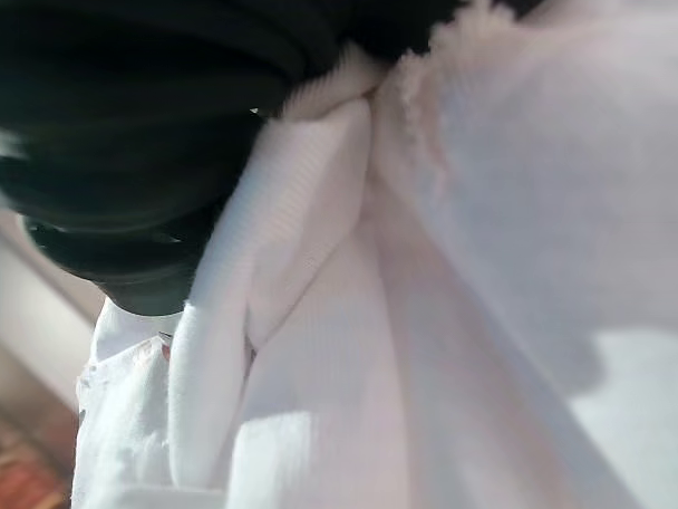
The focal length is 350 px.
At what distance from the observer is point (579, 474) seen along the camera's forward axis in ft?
0.216

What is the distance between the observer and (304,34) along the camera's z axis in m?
0.061

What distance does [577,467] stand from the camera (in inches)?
2.59

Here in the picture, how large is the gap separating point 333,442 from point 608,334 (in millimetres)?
52

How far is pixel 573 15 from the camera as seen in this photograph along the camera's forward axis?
0.068m

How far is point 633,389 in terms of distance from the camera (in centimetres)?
6.1

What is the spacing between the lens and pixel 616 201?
63 mm

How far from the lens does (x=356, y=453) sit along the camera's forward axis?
0.062 m

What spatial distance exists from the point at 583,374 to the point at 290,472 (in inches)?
2.18

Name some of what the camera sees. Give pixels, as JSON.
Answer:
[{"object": "ribbed cuff", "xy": [260, 305]}, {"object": "white cloth", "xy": [428, 327]}]

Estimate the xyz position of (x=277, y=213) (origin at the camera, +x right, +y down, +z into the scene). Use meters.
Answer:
(-0.012, -0.008, 0.065)

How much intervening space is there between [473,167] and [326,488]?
2.58 inches

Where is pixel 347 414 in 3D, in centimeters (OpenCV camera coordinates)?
(0.2, 3.0, 6.4)

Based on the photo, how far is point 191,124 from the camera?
0.209 ft

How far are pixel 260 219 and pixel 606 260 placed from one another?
2.39 inches
